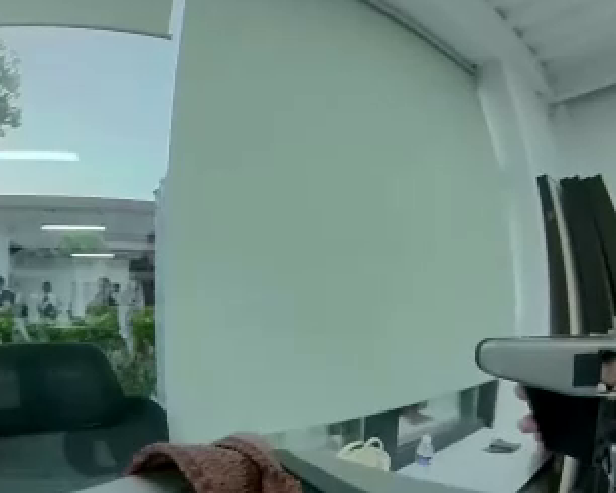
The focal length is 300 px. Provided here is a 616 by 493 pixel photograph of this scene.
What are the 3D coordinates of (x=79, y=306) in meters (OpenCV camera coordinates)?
(-0.574, 0.135, 0.625)

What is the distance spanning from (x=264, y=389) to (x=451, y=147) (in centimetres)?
134.6

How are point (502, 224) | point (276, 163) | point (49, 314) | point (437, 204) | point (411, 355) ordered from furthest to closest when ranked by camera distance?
1. point (502, 224)
2. point (437, 204)
3. point (411, 355)
4. point (276, 163)
5. point (49, 314)

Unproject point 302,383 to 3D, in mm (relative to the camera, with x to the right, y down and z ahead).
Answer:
(-7, 389, 810)

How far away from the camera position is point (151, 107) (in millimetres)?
761

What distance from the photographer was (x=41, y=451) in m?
0.331

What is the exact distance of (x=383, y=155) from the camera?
3.744 ft

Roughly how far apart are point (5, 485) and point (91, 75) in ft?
3.269

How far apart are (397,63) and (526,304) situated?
4.520 feet

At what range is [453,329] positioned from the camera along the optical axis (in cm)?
120.4

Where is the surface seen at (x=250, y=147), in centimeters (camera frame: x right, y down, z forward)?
(-15.8, -28.7, 86.4)

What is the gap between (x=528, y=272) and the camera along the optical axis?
152.8cm

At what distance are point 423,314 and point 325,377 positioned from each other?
48.7 cm

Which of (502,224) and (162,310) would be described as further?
(502,224)

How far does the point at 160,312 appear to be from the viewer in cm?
67.1

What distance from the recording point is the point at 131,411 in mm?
488

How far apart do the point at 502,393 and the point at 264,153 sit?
176.3cm

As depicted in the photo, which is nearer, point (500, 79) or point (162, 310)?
point (162, 310)

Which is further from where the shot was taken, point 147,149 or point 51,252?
point 147,149

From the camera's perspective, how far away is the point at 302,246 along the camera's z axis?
89.1 centimetres

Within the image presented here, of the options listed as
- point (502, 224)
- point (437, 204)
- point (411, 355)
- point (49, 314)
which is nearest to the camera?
point (49, 314)

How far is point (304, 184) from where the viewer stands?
935 mm

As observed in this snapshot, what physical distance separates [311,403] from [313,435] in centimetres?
46.9
